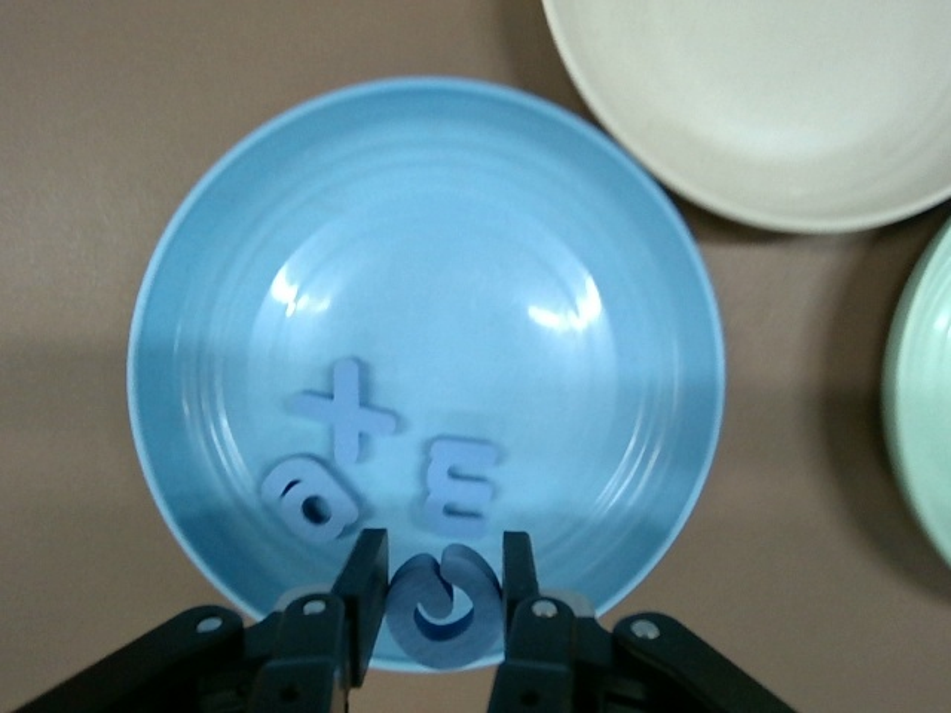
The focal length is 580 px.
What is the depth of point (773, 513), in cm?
22.9
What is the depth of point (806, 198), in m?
0.209
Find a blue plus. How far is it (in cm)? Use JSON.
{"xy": [351, 419], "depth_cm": 20.8}
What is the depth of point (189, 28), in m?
0.205
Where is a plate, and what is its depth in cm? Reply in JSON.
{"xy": [427, 297], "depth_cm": 21.0}
